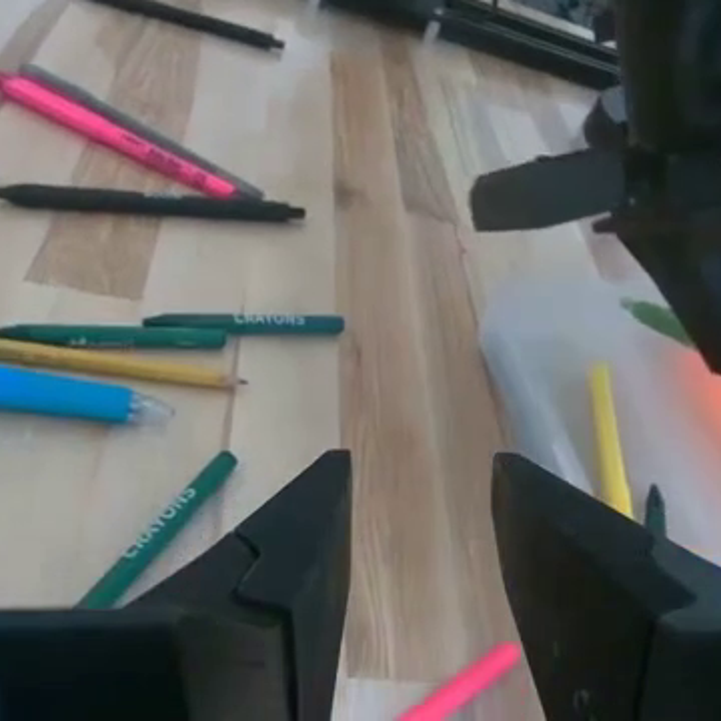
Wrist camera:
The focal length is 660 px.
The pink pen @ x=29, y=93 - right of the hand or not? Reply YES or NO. NO
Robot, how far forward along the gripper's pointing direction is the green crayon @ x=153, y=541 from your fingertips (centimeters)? About 7.9 centimeters along the axis.
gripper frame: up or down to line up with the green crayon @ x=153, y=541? Move down.
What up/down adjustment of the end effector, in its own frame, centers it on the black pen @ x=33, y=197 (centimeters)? Move 2.4 centimeters up.
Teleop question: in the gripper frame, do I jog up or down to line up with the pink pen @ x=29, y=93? Go up.
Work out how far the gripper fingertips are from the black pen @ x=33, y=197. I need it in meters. Around 0.259 meters to the black pen @ x=33, y=197.
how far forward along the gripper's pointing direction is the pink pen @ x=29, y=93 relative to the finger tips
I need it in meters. Roughly 0.268 meters ahead of the tips.
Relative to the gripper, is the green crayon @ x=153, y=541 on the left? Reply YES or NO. YES
